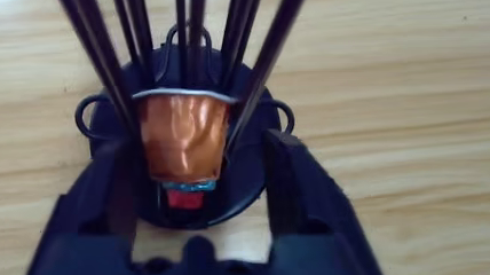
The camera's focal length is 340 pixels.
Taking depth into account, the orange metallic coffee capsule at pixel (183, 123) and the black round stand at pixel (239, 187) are 9.2 centimetres apart.
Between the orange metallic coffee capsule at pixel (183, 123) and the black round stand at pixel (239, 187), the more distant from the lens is the black round stand.
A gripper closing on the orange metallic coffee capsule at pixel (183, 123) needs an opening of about 2.7 centimetres.
